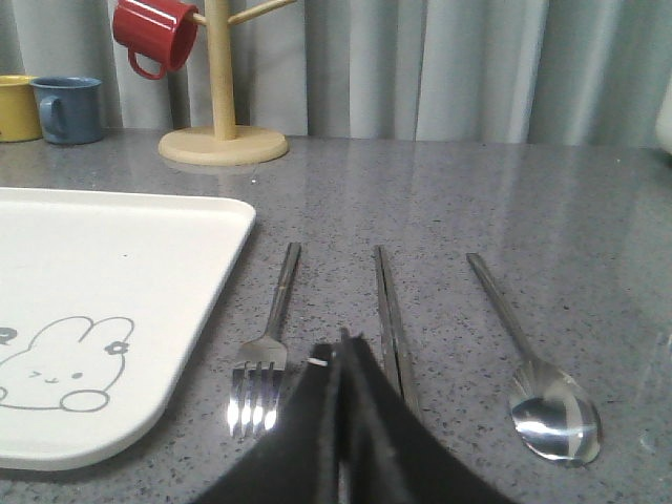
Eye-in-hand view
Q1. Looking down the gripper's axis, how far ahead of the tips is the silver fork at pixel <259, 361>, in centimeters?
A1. roughly 10.7 cm

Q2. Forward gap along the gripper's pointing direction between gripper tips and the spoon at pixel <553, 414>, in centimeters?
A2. roughly 8.6 cm

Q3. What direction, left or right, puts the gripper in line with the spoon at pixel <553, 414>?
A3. right

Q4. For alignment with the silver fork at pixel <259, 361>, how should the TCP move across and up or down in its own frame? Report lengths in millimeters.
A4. 38 mm to the left, then 66 mm down

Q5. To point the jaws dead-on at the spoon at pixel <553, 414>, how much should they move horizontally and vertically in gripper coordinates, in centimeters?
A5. 9.1 cm to the right, then 7.7 cm down

